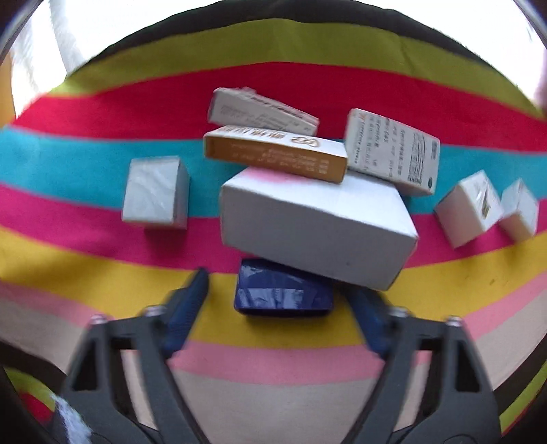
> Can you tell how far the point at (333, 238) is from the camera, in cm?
~7.6cm.
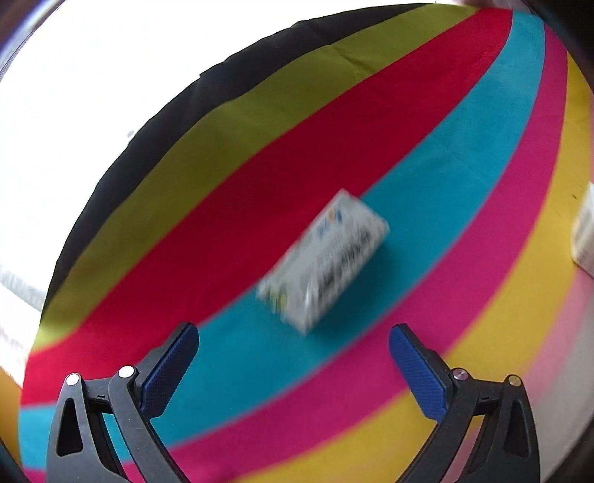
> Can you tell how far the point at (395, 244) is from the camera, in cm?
~11.7cm.
